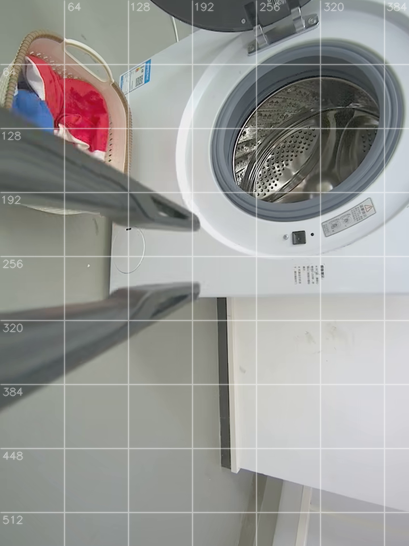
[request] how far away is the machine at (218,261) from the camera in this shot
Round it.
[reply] Close to 53 centimeters.
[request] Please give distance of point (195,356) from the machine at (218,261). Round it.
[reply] About 62 centimeters.
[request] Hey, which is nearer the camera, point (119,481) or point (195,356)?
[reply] Point (119,481) is in front.
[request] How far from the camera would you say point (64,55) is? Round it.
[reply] 49 centimeters, roughly.
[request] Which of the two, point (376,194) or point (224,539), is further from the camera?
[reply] Point (224,539) is more distant.
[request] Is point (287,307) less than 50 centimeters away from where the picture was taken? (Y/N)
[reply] N
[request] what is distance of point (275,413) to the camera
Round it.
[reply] Depth: 106 centimeters.
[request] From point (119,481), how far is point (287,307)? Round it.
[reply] About 73 centimeters.
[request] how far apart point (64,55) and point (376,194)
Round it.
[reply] Roughly 61 centimeters.
